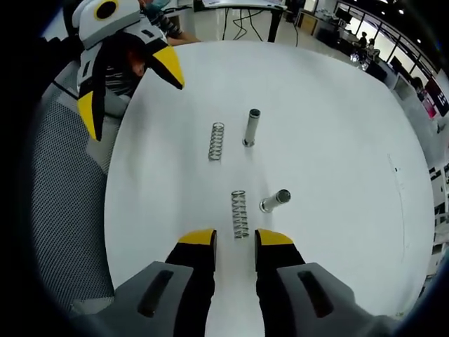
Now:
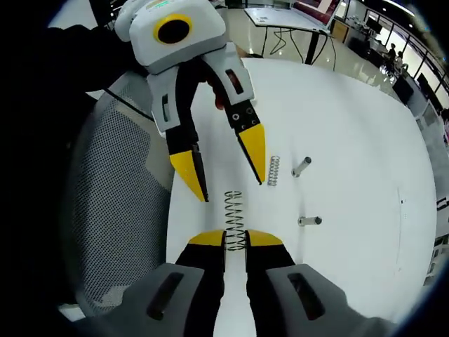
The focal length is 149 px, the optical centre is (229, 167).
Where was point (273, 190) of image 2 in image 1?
[217, 165]
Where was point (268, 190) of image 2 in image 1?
[210, 165]
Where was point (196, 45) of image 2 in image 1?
moved
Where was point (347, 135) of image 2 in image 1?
[316, 99]
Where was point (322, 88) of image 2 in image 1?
[281, 58]
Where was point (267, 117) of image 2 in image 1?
[212, 88]
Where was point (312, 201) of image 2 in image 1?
[277, 176]
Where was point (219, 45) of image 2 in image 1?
moved
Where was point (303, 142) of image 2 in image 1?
[257, 106]
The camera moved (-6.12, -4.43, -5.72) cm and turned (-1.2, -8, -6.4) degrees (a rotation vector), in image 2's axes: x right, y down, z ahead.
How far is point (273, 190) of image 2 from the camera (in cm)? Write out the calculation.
Match in image 1: (217, 165)
Lens distortion: small
Corrected for the turn = (217, 165) rotated by (1.2, 8, 6.4) degrees = (238, 162)
Disparity in x = 238 − 273 = -35 px
Pixels from centre = 238 − 229 = 9 px
Depth = (focal length × move right − pixels from centre × move ahead) / disparity = (149 × (-6.12) − 9 × (-5.72)) / (-35) = (-911.88 − (-51.48)) / (-35) = -860.4 / (-35) = 24.6 cm
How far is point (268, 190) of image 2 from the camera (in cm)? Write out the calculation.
Match in image 1: (210, 165)
Lens distortion: small
Corrected for the turn = (210, 165) rotated by (1.2, 8, 6.4) degrees = (231, 161)
Disparity in x = 231 − 268 = -37 px
Pixels from centre = 231 − 229 = 2 px
Depth = (focal length × move right − pixels from centre × move ahead) / disparity = (149 × (-6.12) − 2 × (-5.72)) / (-37) = (-911.88 − (-11.44)) / (-37) = -900.44 / (-37) = 24.3 cm
